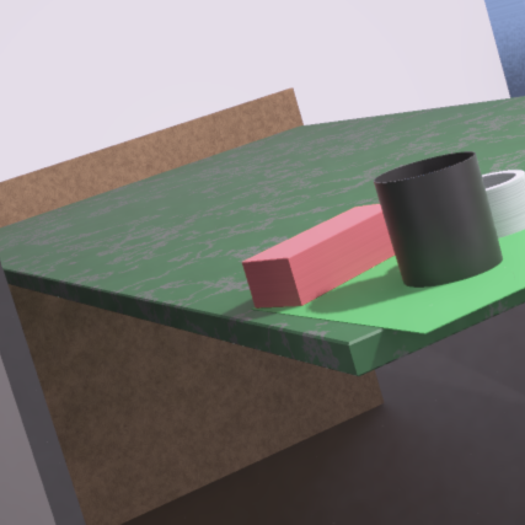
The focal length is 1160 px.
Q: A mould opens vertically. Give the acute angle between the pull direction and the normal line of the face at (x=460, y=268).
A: About 89°.
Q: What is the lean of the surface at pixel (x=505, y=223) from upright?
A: About 0°.
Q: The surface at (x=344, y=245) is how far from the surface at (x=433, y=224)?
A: About 14.6 centimeters.
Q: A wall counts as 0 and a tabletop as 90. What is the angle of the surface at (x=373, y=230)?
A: About 0°.
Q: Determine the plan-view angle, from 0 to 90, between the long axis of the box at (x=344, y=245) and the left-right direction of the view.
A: About 46°.
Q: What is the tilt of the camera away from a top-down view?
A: About 79°.
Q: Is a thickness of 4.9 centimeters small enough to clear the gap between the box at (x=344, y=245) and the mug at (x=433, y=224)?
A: Yep.
